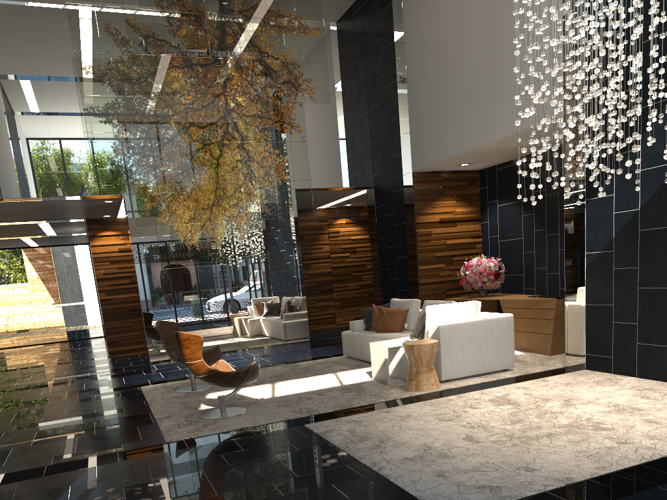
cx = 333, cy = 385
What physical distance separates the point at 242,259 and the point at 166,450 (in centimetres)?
547

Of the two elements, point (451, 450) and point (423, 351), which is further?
point (423, 351)

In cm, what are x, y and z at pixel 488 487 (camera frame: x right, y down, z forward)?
(93, 62, 337)

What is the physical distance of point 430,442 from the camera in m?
4.31

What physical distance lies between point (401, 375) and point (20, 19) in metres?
7.30

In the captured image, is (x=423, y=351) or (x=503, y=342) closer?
(x=423, y=351)

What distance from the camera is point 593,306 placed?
6142 millimetres

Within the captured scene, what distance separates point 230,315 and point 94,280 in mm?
9360

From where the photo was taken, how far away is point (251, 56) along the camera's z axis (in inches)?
324

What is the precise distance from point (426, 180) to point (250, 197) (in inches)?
114

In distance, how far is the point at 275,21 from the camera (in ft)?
27.2

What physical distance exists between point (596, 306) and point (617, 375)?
78 cm

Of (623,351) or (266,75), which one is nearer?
(623,351)

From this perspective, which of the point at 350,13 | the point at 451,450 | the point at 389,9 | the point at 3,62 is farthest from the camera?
the point at 350,13

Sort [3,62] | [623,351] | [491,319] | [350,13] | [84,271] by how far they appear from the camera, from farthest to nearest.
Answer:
[84,271] > [350,13] > [3,62] > [491,319] > [623,351]

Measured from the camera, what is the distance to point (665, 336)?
5.42 meters

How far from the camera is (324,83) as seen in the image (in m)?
8.71

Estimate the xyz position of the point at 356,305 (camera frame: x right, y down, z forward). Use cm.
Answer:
(56, -195, 1368)

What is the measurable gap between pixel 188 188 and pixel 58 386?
3611 mm

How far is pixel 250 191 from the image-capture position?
8.52 meters

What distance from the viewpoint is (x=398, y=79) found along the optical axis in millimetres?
8959

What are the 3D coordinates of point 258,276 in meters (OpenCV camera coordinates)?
(-1.30, -1.87, 9.69)

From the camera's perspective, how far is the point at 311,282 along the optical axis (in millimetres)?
13158
